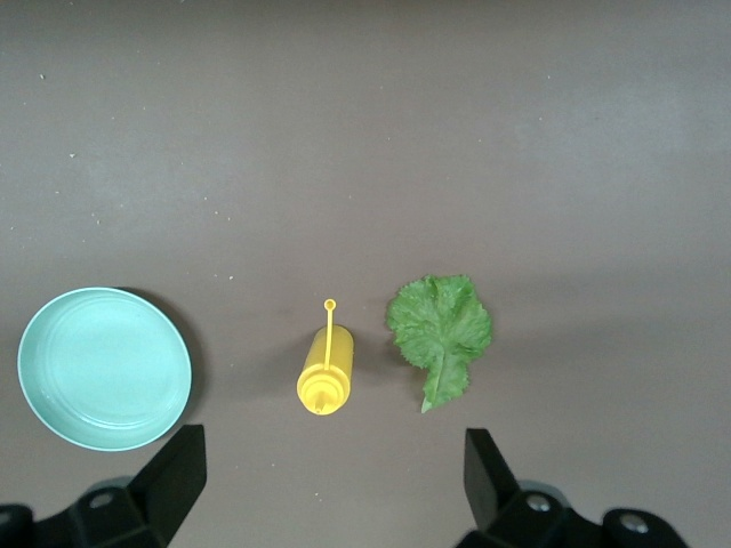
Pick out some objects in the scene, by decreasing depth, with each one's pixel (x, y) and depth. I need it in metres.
- turquoise plate: [104, 369]; 0.528 m
- green leaf: [440, 325]; 0.521 m
- yellow plastic bottle: [323, 385]; 0.382 m

